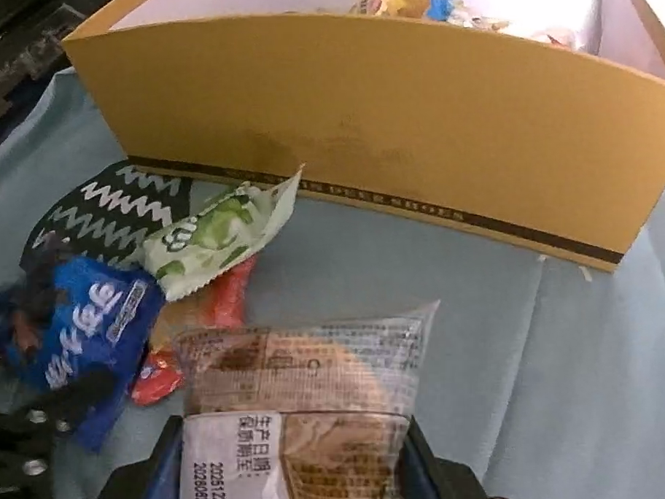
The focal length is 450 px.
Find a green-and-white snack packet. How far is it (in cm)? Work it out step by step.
Pixel: (220, 228)
Opposite edges: (152, 275), (297, 190)
Size in the image = √((297 - 152)² + (275 - 190)²) = 168 px
True size ≈ 7.8 cm
Distance = focal length · true size / size in the image = 450 · 7.8 / 168 = 20.9 cm
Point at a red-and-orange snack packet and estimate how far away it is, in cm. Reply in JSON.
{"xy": [220, 301], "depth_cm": 20.4}
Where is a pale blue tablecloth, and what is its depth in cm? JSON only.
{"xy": [554, 418], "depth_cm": 16.8}
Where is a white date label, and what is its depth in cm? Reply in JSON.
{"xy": [233, 479], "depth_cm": 9.6}
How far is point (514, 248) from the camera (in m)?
0.21
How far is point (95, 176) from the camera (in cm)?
31.5
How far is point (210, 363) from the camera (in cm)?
11.1
